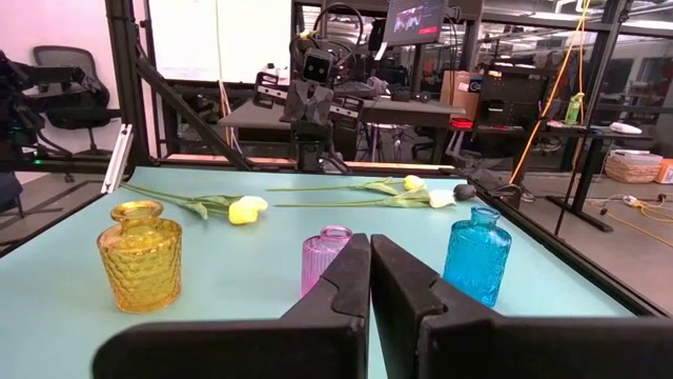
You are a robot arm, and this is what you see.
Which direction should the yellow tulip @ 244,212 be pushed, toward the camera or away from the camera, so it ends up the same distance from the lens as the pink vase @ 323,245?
toward the camera

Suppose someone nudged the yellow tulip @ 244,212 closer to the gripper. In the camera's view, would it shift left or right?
right

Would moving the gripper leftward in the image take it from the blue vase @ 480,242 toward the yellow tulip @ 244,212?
yes

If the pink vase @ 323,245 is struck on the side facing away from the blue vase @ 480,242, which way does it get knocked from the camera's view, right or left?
right

